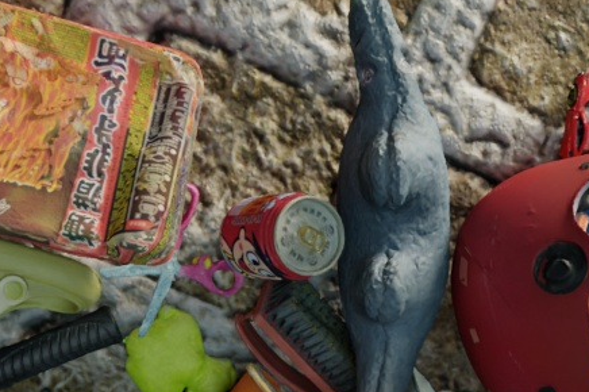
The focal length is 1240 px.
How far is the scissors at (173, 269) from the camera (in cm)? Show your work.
Edges: (137, 332), (240, 282)
Actual span across the view ≈ 8.9 cm
Apparent span = √((240 - 137)² + (332 - 282)²) = 114 px
Depth = focal length × actual span / apparent span = 1240 × 8.9 / 114 = 96.8 cm
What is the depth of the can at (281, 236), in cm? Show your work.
Edges: (220, 236), (344, 236)
Actual span across the view ≈ 9.6 cm
Apparent span = 344 - 220 = 124 px
Depth = focal length × actual span / apparent span = 1240 × 9.6 / 124 = 96.0 cm
